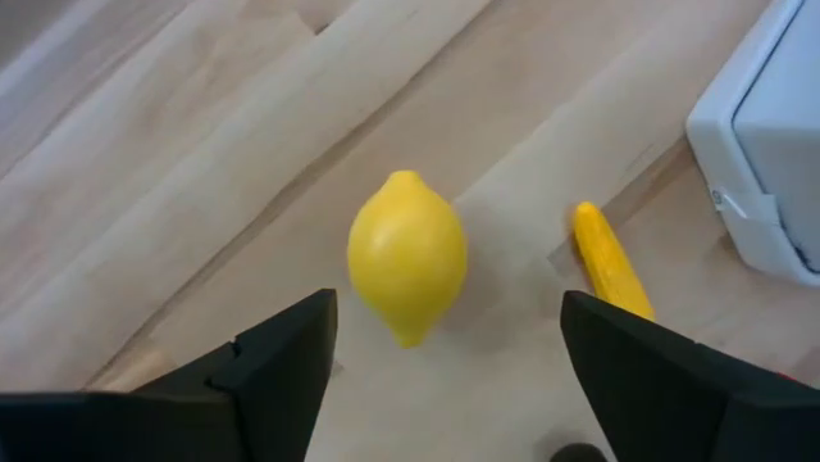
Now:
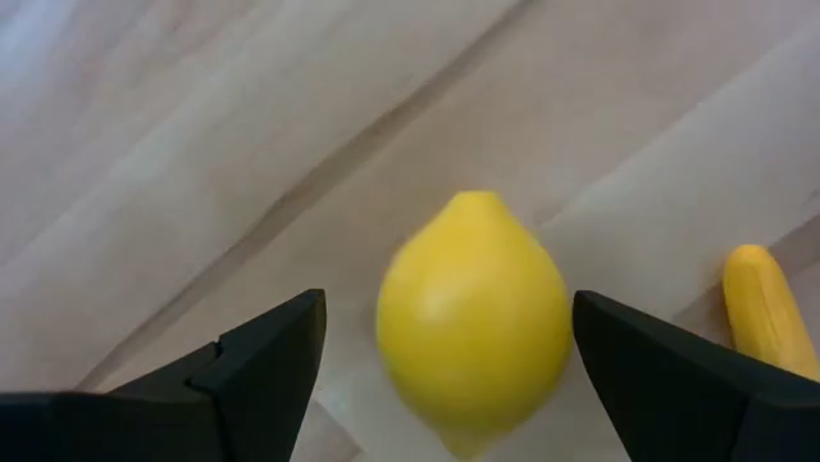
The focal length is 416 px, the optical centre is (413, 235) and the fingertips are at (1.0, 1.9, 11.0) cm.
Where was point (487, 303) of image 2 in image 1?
[414, 236]
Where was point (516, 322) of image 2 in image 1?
[433, 247]
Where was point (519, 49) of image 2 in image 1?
[433, 88]
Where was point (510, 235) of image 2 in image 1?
[426, 196]
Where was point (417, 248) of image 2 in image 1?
[373, 211]
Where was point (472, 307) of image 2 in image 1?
[406, 239]
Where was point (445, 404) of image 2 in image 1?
[393, 306]
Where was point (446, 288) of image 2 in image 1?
[390, 230]
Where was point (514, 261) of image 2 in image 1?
[430, 212]
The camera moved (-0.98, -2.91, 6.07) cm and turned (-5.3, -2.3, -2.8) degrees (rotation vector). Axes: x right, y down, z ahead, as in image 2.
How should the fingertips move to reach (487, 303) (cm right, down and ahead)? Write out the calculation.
Match in image 1: (414, 236)
Lens distortion: small
Corrected for the turn = (414, 236) rotated by (5.3, 2.3, 2.8) degrees = (432, 198)
Parallax in y = 198 - 303 = -105 px
Pixels from centre = 198 - 235 = -37 px
Depth = (focal length · move down - pixels from centre · move ahead) / parallax = (416 · (-2.91) - (-37) · 6.07) / (-105) = (-1210.56 - (-224.59)) / (-105) = -985.97 / (-105) = 9.4 cm
Right of the camera = (x - centre x) · depth / focal length = (487 - 413) · 9.4 / 416 = 1.7 cm
Down from the camera = (y - centre y) · depth / focal length = (303 - 235) · 9.4 / 416 = 1.5 cm
Offset = (right, down, depth) - fingertips = (1.7, 1.5, 9.4) - (1.0, 1.9, 11.0) = (0.7, -0.4, -1.6) cm
Between the fingers? yes
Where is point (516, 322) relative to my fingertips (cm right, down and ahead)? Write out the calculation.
Match in image 1: (433, 247)
Lens distortion: small
Corrected for the turn = (433, 247) rotated by (5.3, 2.3, 2.8) degrees = (450, 210)
Parallax in y = 210 - 322 = -112 px
Pixels from centre = 210 - 235 = -25 px
Depth = (focal length · move down - pixels from centre · move ahead) / parallax = (416 · (-2.91) - (-25) · 6.07) / (-112) = (-1210.56 - (-151.75)) / (-112) = -1058.81 / (-112) = 9.5 cm
Right of the camera = (x - centre x) · depth / focal length = (516 - 413) · 9.5 / 416 = 2.4 cm
Down from the camera = (y - centre y) · depth / focal length = (322 - 235) · 9.5 / 416 = 2.0 cm
Offset = (right, down, depth) - fingertips = (2.4, 2.0, 9.5) - (1.0, 1.9, 11.0) = (1.4, 0.1, -1.5) cm
Between the fingers? yes
